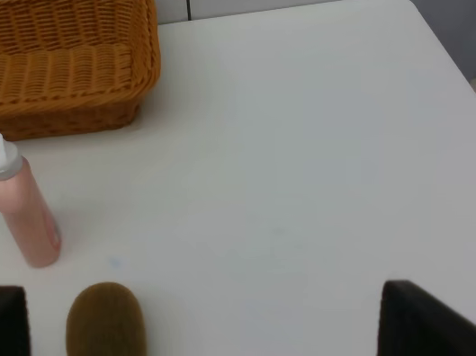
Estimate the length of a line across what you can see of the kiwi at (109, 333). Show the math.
Real size ~ 5.4 cm
Edges: (66, 333), (146, 333)
Apparent size = 146 - 66 = 80 px
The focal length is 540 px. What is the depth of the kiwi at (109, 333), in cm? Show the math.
Depth = focal length * real size / apparent size = 540 * 5.4 / 80 = 36.5 cm
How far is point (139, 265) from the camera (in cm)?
43.7
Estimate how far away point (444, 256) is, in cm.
42.0
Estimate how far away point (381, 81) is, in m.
0.56
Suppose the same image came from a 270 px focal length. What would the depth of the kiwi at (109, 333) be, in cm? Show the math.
Depth = focal length * real size / apparent size = 270 * 5.4 / 80 = 18.2 cm
